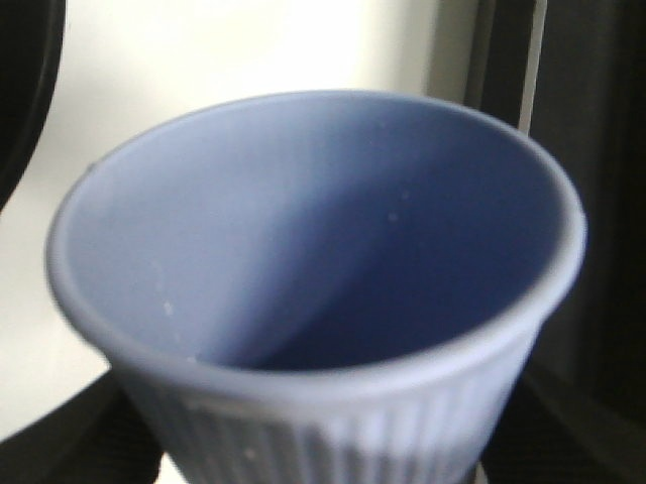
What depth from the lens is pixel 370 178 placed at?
13.5 centimetres

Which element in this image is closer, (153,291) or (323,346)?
(153,291)

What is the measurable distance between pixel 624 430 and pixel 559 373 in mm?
262

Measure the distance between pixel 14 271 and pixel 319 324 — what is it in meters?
0.315

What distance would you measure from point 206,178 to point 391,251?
56mm

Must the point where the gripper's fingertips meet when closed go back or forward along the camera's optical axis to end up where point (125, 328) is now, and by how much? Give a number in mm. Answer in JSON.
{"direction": "back", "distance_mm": 29}

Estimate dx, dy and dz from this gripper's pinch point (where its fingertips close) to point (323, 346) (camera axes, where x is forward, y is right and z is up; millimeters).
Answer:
(34, -2, -3)

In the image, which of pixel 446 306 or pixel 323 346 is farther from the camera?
pixel 323 346

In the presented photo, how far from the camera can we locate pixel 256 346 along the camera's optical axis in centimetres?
13.8

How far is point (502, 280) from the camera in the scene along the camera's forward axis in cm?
10.4

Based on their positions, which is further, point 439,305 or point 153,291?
point 439,305

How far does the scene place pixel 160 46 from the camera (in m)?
0.365

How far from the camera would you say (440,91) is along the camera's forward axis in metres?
0.356

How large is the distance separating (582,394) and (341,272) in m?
0.073

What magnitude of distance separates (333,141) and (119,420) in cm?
8.3

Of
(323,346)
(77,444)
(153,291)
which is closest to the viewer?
(77,444)

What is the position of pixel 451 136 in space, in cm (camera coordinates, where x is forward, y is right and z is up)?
(11.8, 3.0, 2.3)

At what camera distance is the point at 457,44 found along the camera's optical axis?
13.98 inches

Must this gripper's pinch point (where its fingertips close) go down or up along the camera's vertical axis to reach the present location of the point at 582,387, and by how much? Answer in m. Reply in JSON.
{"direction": "down", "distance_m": 0.065}

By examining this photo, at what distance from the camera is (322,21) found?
1.183 ft

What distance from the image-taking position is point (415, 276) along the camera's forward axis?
0.457ft

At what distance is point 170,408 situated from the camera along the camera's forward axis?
0.208 ft

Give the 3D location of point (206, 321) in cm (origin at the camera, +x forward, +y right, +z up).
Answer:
(12.1, -3.0, -2.2)

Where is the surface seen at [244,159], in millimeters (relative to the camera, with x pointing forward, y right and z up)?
(122, -20, 18)

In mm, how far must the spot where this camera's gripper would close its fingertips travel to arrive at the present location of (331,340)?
34

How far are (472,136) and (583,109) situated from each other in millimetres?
232

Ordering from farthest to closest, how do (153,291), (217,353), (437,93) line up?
(437,93) > (217,353) > (153,291)
